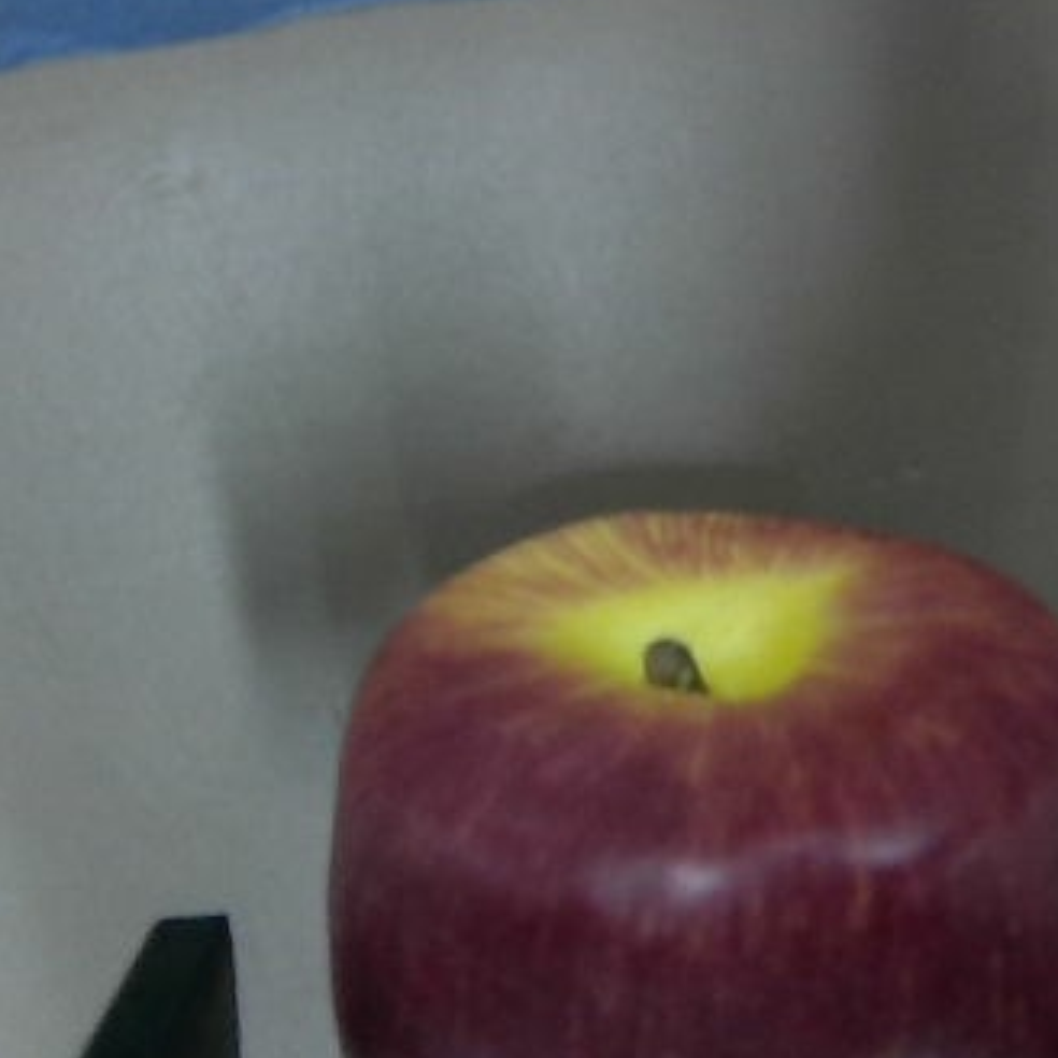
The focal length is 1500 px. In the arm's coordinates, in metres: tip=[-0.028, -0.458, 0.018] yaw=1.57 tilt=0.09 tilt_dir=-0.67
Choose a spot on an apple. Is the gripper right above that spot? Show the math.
Apple: at (727, 859)
Where the gripper would land: (680, 827)
Offset right in the picture ≈ 0.004 m
Offset up in the picture ≈ 0.032 m, ignoring height (the point only appears below the landing spot because of the viewpoint)
Picture right, in the arm's axes = (cos(yaw), sin(yaw)) = (cos(1.57), sin(1.57)) = (0.001, 1.000)
Picture up, in the arm's axes = (-sin(yaw), cos(yaw)) = (-1.000, 0.001)
Move = offset right · picture right + offset up · picture up = 0.004 · (0.001, 1.000) + 0.032 · (-1.000, 0.001) = (-0.032, 0.004) m
Goal = tip + move = (-0.028, -0.458) + (-0.032, 0.004) = (-0.060, -0.454) m
Length of the move = √((-0.032)² + 0.004²) = 0.032 m
Lined up (within 0.02 m)? 0.032 ≥ 0.02, so no
